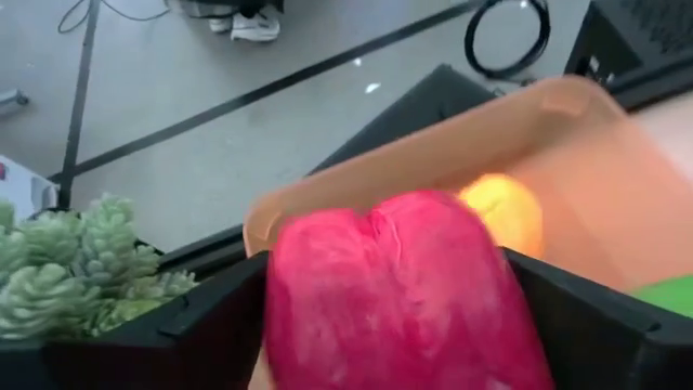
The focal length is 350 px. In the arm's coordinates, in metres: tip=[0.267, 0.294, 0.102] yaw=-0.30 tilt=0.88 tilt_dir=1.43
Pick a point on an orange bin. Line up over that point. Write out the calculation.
Orange bin: at (606, 152)
Going straight down, the gripper lands at: (381, 259)
Offset right in the image ~ 0.109 m
Offset up in the image ~ 0.067 m
Image right, in the arm's axes = (cos(yaw), sin(yaw)) = (cos(-0.30), sin(-0.30)) = (0.955, -0.296)
Image up, in the arm's axes = (-sin(yaw), cos(yaw)) = (0.296, 0.955)
Move = offset right * image right + offset up * image up = 0.109 * (0.955, -0.296) + 0.067 * (0.296, 0.955) = (0.124, 0.032) m
Goal = tip + move = (0.267, 0.294) + (0.124, 0.032) = (0.391, 0.326) m
Distance to move = sqrt(0.124**2 + 0.032**2) = 0.128 m
Lined up before the move (within 0.02 m)? 0.128 >= 0.02, so no
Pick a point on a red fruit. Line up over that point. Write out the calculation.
Red fruit: at (406, 293)
Going straight down, the gripper lands at: (381, 259)
Offset right in the image ~ 0.008 m
Offset up in the image ~ -0.018 m
Image right, in the arm's axes = (cos(yaw), sin(yaw)) = (cos(-0.30), sin(-0.30)) = (0.955, -0.296)
Image up, in the arm's axes = (-sin(yaw), cos(yaw)) = (0.296, 0.955)
Move = offset right * image right + offset up * image up = 0.008 * (0.955, -0.296) + (-0.018) * (0.296, 0.955) = (0.002, -0.020) m
Goal = tip + move = (0.267, 0.294) + (0.002, -0.020) = (0.269, 0.274) m
Distance to move = sqrt(0.002**2 + (-0.020)**2) = 0.02010 m
Lined up before the move (within 0.02 m)? 0.02010 >= 0.02, so no
